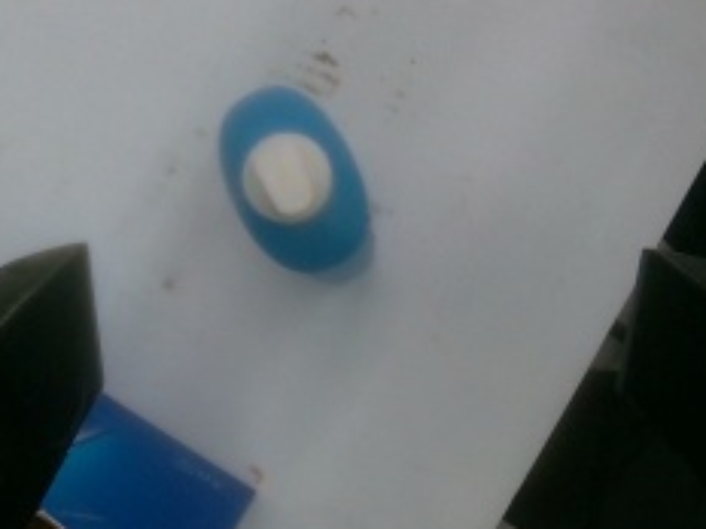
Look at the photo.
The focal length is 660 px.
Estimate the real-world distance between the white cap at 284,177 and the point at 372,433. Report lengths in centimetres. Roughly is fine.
Roughly 24 centimetres.

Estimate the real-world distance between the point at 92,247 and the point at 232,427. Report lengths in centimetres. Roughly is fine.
Roughly 15 centimetres.

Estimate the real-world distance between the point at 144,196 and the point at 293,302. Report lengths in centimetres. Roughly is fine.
Roughly 12 centimetres.

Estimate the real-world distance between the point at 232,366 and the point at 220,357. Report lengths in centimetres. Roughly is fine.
Roughly 1 centimetre.

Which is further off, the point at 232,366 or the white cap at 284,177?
The point at 232,366.

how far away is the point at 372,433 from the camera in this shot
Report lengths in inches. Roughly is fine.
Roughly 17 inches.

